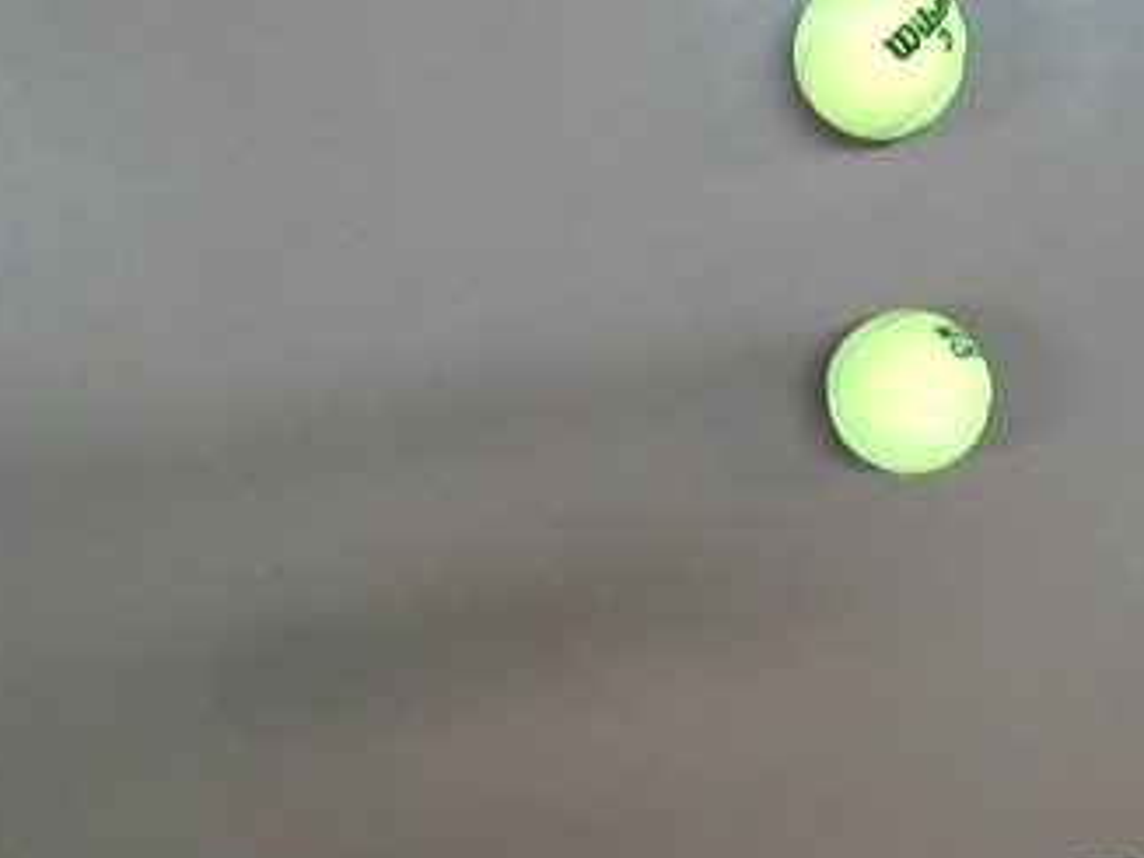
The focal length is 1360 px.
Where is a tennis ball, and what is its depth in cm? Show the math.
Pixel: (879, 54)
Opposite edges: (795, 50), (963, 50)
Size in pixels = 963 - 795 = 168 px
Real size ≈ 6.5 cm
Depth = focal length * real size / size in pixels = 1360 * 6.5 / 168 = 52.6 cm
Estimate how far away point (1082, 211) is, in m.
0.58
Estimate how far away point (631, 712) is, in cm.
62.6
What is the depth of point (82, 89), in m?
0.58
